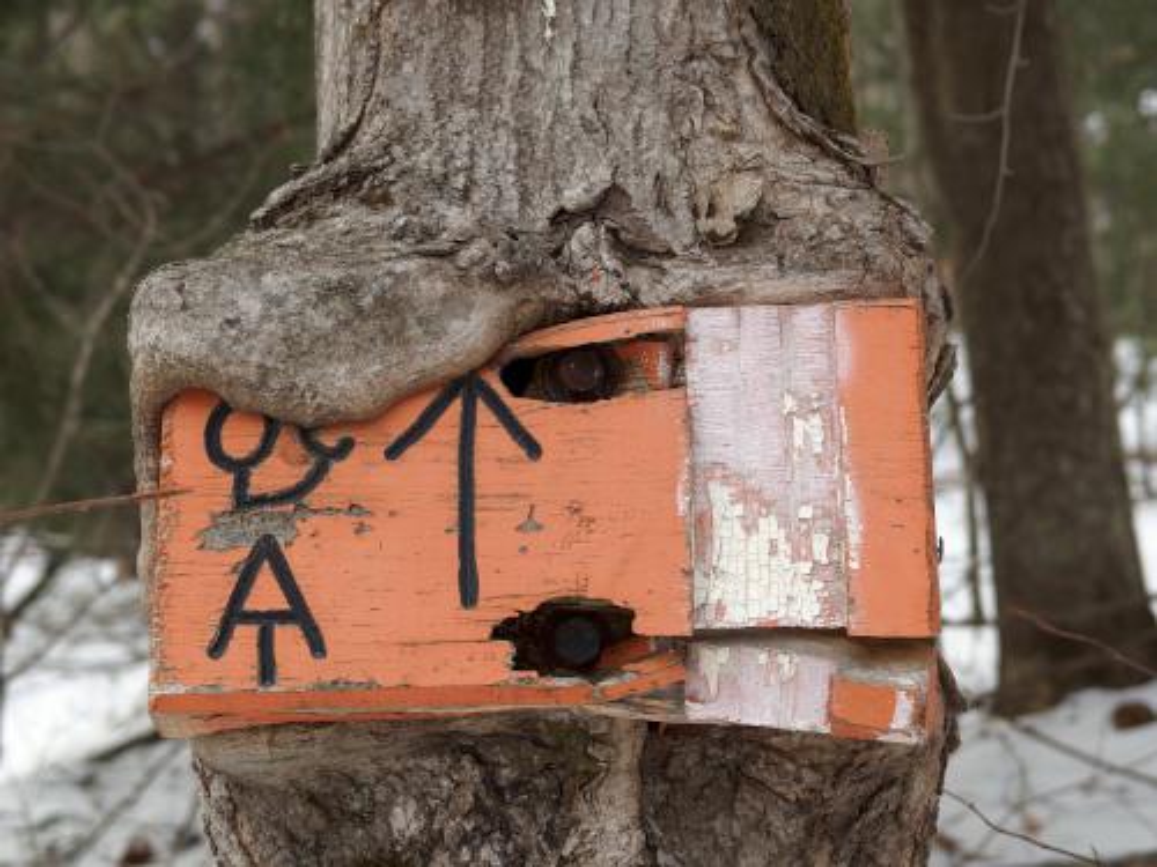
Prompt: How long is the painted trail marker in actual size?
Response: 30.0 centimetres.

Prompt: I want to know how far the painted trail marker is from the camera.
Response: 84.9 centimetres.

